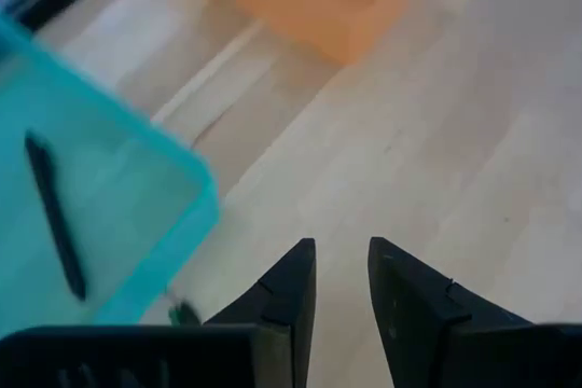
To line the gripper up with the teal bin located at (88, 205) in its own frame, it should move 17.8 centimetres left and 4.0 centimetres down.
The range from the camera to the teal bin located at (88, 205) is 26.5 centimetres.
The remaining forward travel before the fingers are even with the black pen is 14.0 centimetres.
